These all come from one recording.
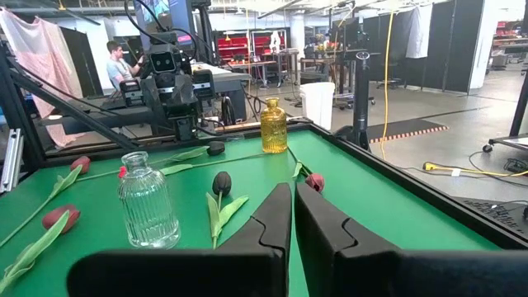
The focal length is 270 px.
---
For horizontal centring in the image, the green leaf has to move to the right.
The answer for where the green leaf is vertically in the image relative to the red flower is down.
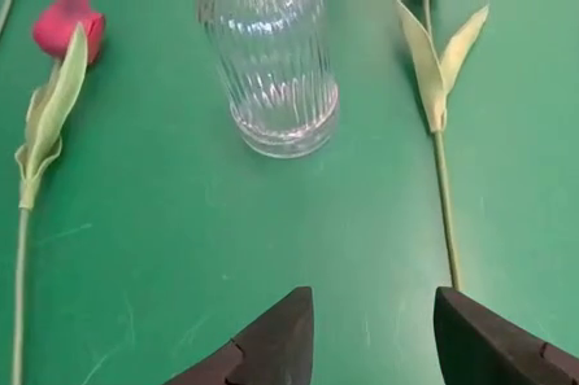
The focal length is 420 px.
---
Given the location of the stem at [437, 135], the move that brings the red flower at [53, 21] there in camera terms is 24.3 centimetres to the right, 7.8 centimetres down and 1.6 centimetres back.
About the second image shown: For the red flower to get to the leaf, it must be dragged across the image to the right.
